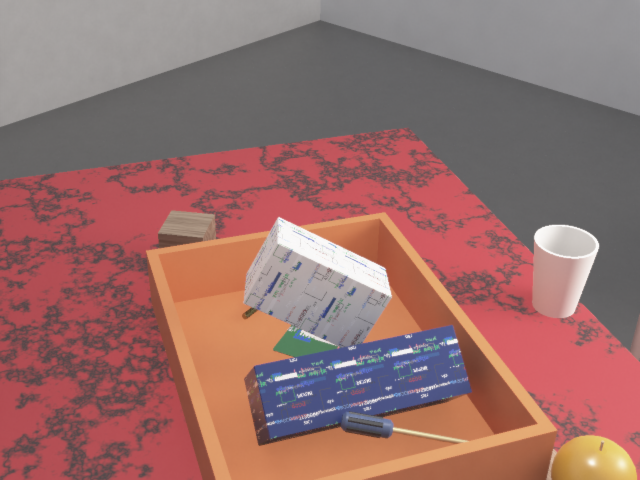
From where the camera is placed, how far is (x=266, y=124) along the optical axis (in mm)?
3594

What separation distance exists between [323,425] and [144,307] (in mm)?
334

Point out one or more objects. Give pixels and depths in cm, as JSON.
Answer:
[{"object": "screwdriver", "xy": [383, 428], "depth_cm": 77.6}]

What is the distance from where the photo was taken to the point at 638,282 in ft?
8.70

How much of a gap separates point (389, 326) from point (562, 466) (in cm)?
29.4

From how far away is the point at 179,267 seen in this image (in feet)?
3.30

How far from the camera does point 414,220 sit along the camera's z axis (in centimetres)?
121.0

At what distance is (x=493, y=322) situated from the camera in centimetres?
101.3

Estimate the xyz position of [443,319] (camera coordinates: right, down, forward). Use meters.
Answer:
(0.134, 0.086, 0.928)

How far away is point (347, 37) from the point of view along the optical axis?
4542mm

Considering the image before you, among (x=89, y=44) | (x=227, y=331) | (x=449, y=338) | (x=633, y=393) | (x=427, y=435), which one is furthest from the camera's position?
(x=89, y=44)

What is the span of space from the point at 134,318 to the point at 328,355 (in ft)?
0.99

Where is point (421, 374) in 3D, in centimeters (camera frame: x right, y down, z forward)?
(9.8, 12.9, 82.3)

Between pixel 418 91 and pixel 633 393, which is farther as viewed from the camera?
pixel 418 91

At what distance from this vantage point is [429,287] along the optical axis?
95.0 cm

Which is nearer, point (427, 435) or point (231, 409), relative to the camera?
point (427, 435)

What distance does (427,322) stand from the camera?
38.26 inches

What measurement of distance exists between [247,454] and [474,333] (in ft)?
0.85
